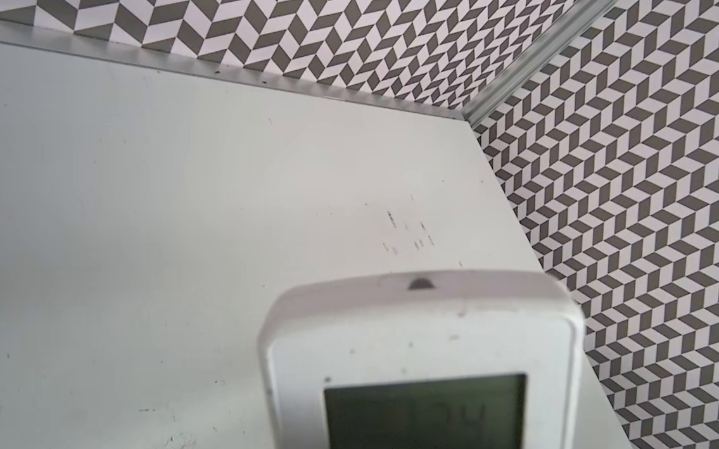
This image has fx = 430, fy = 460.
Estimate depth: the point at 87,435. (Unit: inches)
About 10.1 inches.
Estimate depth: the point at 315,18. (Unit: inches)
About 18.4 inches.
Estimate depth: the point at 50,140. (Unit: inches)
About 12.7 inches.
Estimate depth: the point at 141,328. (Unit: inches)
About 11.7 inches.
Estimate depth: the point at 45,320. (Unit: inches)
About 10.7 inches.
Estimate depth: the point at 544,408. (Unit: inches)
About 2.6 inches.
